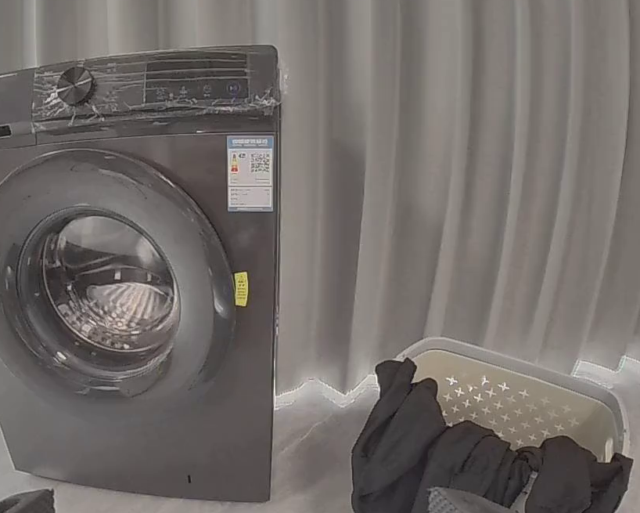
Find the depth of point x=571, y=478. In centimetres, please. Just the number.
40.7

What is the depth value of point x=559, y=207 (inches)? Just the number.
44.9

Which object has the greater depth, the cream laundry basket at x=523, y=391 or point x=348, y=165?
point x=348, y=165

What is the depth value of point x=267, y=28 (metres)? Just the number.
0.931

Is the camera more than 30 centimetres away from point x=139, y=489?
Yep.

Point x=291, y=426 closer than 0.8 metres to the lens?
Nope.

